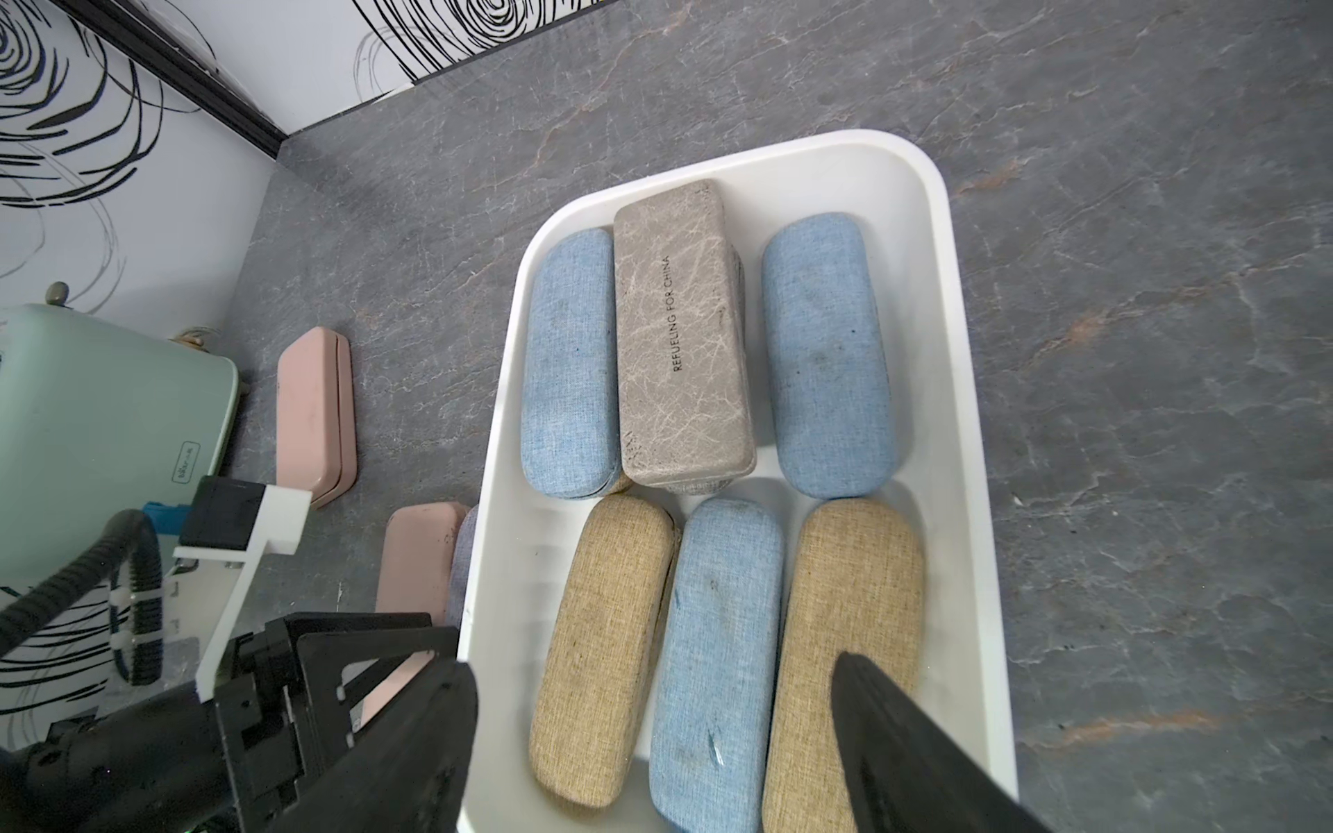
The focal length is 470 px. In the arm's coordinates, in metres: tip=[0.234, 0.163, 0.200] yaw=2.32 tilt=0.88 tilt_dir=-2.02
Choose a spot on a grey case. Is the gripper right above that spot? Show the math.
Grey case: at (687, 432)
Where the gripper would land: (781, 628)
Gap right in the image ≈ -0.032 m
Gap up in the image ≈ 0.086 m
Image right, in the arm's axes = (cos(yaw), sin(yaw)) = (cos(2.32), sin(2.32)) = (-0.681, 0.732)
Image up, in the arm's axes = (-sin(yaw), cos(yaw)) = (-0.732, -0.681)
Move = gap right × image right + gap up × image up = -0.032 × (-0.681, 0.732) + 0.086 × (-0.732, -0.681) = (-0.041, -0.082) m
Goal = tip + move = (0.234, 0.163) + (-0.041, -0.082) = (0.193, 0.081) m
Distance to move = √((-0.041)² + (-0.082)²) = 0.092 m
Lined up (within 0.02 m)? 0.092 ≥ 0.02, so no
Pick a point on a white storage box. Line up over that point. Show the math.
White storage box: at (858, 171)
Where the gripper would land: (781, 628)
Gap right in the image ≈ 0.063 m
Gap up in the image ≈ 0.216 m
Image right, in the arm's axes = (cos(yaw), sin(yaw)) = (cos(2.32), sin(2.32)) = (-0.681, 0.732)
Image up, in the arm's axes = (-sin(yaw), cos(yaw)) = (-0.732, -0.681)
Move = gap right × image right + gap up × image up = 0.063 × (-0.681, 0.732) + 0.216 × (-0.732, -0.681) = (-0.201, -0.101) m
Goal = tip + move = (0.234, 0.163) + (-0.201, -0.101) = (0.033, 0.062) m
Distance to move = √((-0.201)² + (-0.101)²) = 0.225 m
Lined up to begin with (within 0.02 m)? 0.225 ≥ 0.02, so no
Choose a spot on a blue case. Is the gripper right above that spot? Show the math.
Blue case: at (826, 348)
Where the gripper would land: (781, 628)
Gap right in the image ≈ 0.036 m
Gap up in the image ≈ 0.133 m
Image right, in the arm's axes = (cos(yaw), sin(yaw)) = (cos(2.32), sin(2.32)) = (-0.681, 0.732)
Image up, in the arm's axes = (-sin(yaw), cos(yaw)) = (-0.732, -0.681)
Move = gap right × image right + gap up × image up = 0.036 × (-0.681, 0.732) + 0.133 × (-0.732, -0.681) = (-0.122, -0.064) m
Goal = tip + move = (0.234, 0.163) + (-0.122, -0.064) = (0.112, 0.099) m
Distance to move = √((-0.122)² + (-0.064)²) = 0.138 m
Lined up (within 0.02 m)? 0.138 ≥ 0.02, so no
